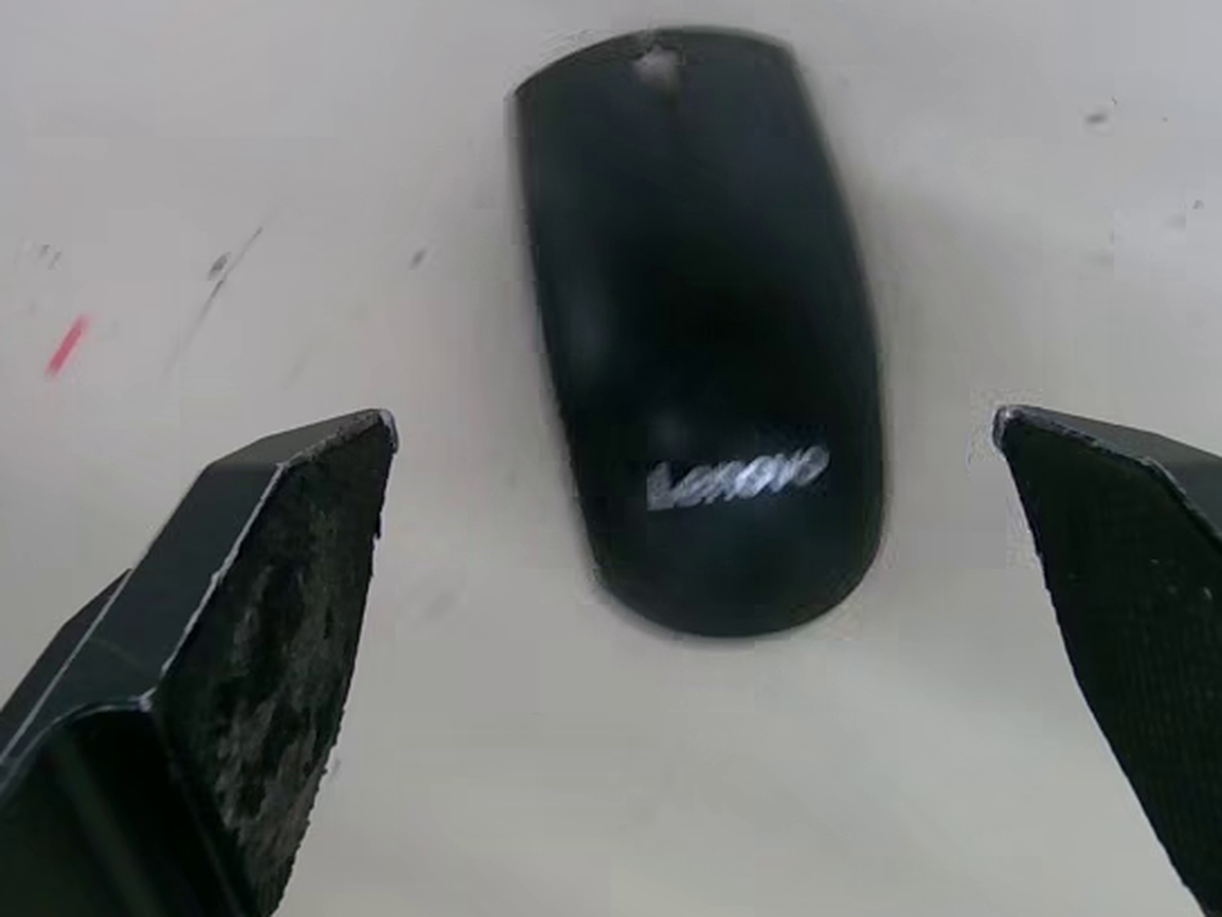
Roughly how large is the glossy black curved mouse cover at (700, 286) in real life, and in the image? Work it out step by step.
Physical span: about 11.1 cm
Edges: (656, 31), (760, 631)
Span in pixels = sqrt((760 - 656)^2 + (631 - 31)^2) = 609 px
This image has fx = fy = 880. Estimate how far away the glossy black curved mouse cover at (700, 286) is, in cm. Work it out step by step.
Distance = focal length * physical span / span in pixels = 880 * 11.1 / 609 = 16.0 cm
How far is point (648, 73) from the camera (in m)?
0.158
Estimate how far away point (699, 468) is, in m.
0.136
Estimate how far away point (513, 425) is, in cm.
16.0
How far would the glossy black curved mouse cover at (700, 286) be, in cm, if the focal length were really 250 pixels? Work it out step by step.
Distance = focal length * physical span / span in pixels = 250 * 11.1 / 609 = 4.6 cm
